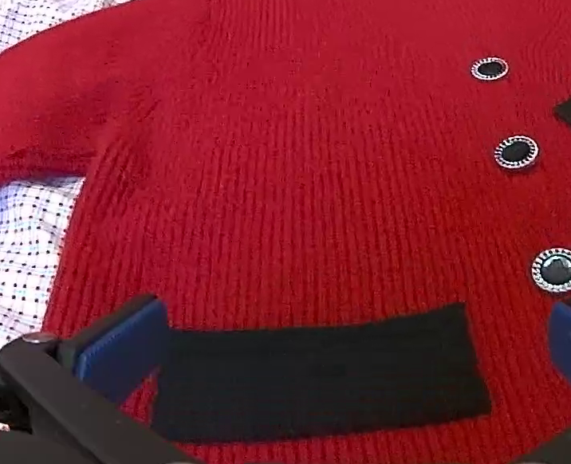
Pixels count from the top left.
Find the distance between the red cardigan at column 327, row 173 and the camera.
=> 11.0 in.
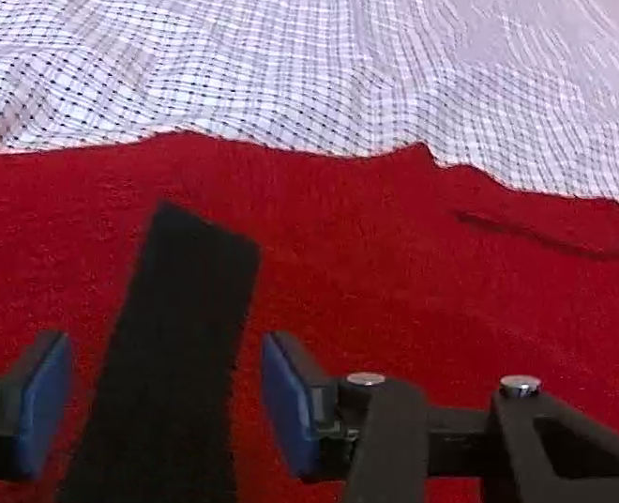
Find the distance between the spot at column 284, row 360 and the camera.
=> 5.0 in.
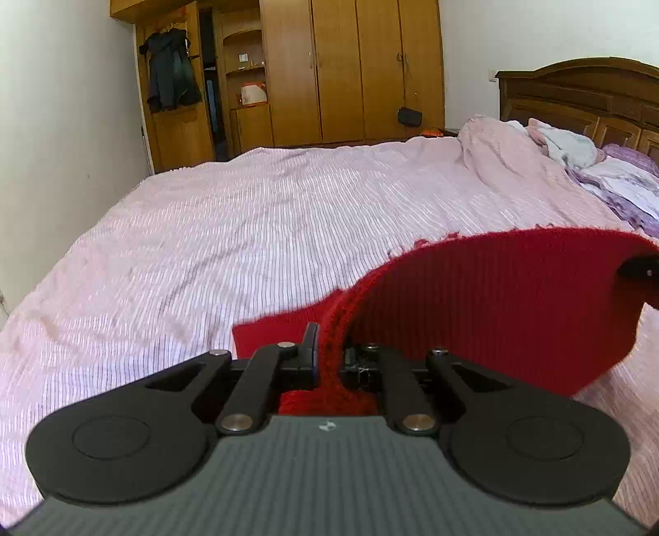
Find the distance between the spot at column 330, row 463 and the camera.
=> 2.0 in.
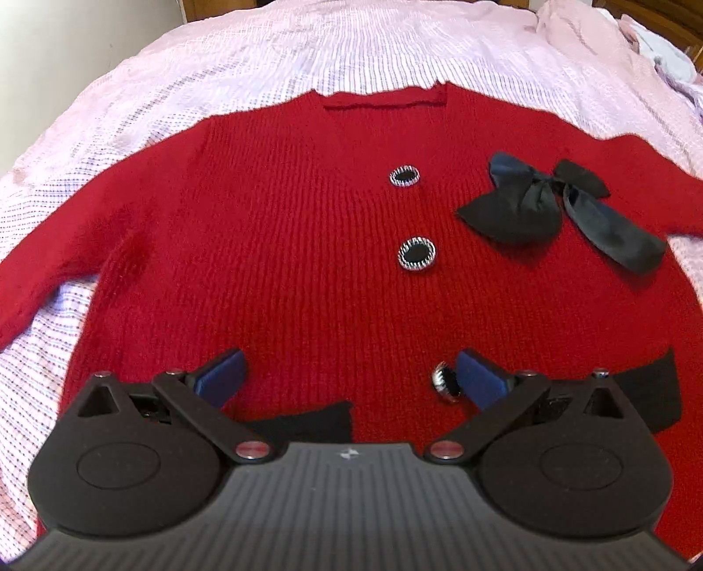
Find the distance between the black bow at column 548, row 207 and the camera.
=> 7.9 in.
